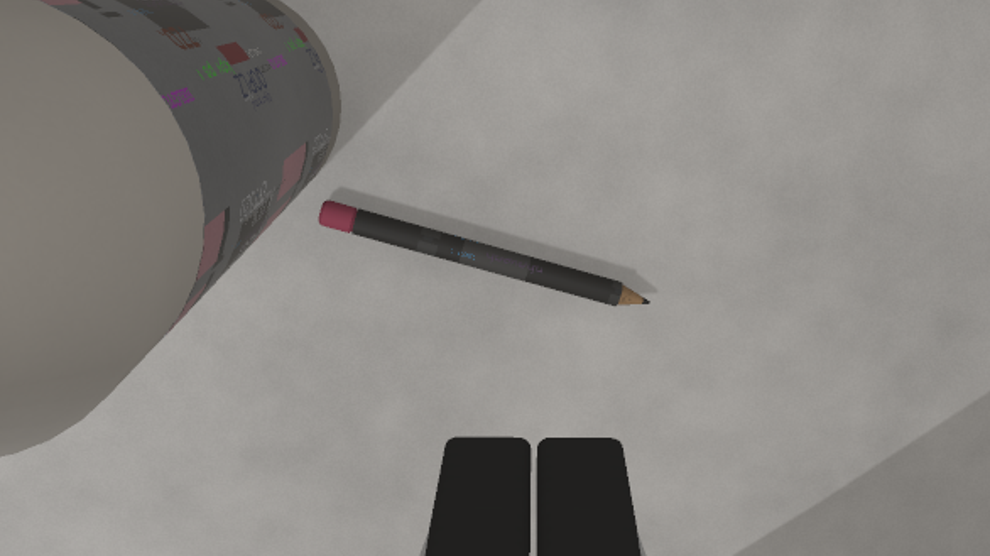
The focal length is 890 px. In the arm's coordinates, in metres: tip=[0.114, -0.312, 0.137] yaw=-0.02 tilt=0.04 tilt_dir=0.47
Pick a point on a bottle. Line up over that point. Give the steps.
Bottle: pixel (137, 171)
Where the gripper would land: (514, 187)
Offset right in the image ≈ -0.055 m
Offset up in the image ≈ 0.037 m
Image right, in the arm's axes = (cos(yaw), sin(yaw)) = (cos(-0.02), sin(-0.02)) = (1.000, -0.020)
Image up, in the arm's axes = (-sin(yaw), cos(yaw)) = (0.020, 1.000)
Move = offset right * image right + offset up * image up = -0.055 * (1.000, -0.020) + 0.037 * (0.020, 1.000) = (-0.054, 0.038) m
New position = tip + move = (0.114, -0.312) + (-0.054, 0.038) = (0.060, -0.274) m
Distance to move = sqrt((-0.054)^2 + 0.038^2) = 0.066 m
Lined up before moving (within 0.02 m)? 0.066 >= 0.02, so no
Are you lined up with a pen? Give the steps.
Pen: pixel (475, 254)
Where the gripper would land: (514, 187)
Offset right in the image ≈ -0.013 m
Offset up in the image ≈ -0.020 m
Image right, in the arm's axes = (cos(yaw), sin(yaw)) = (cos(-0.02), sin(-0.02)) = (1.000, -0.020)
Image up, in the arm's axes = (-sin(yaw), cos(yaw)) = (0.020, 1.000)
Move = offset right * image right + offset up * image up = -0.013 * (1.000, -0.020) + (-0.020) * (0.020, 1.000) = (-0.013, -0.020) m
New position = tip + move = (0.114, -0.312) + (-0.013, -0.020) = (0.101, -0.332) m
Distance to move = sqrt((-0.013)^2 + (-0.020)^2) = 0.024 m
Lined up (within 0.02 m)? 0.024 >= 0.02, so no
